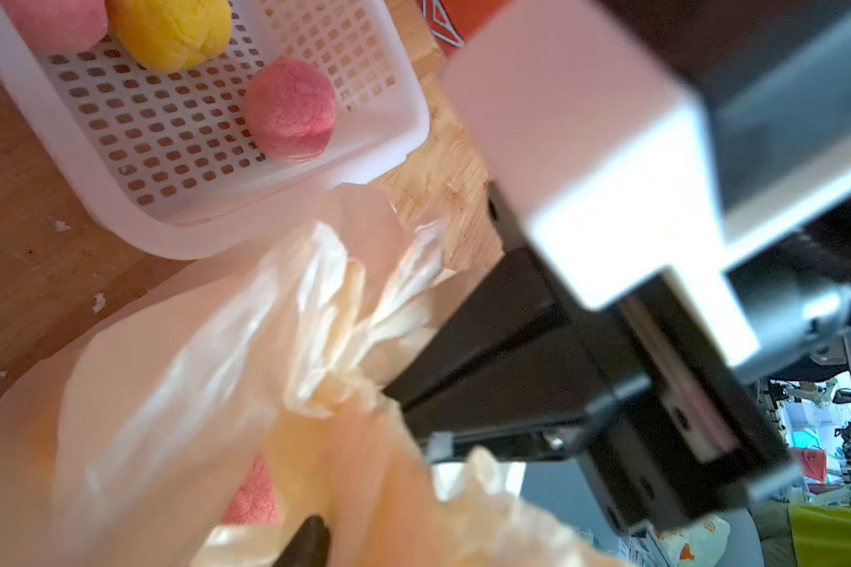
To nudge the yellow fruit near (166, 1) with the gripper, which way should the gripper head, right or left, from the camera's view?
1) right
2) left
2) left
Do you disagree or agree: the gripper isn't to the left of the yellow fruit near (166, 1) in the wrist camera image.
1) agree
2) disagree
1) agree
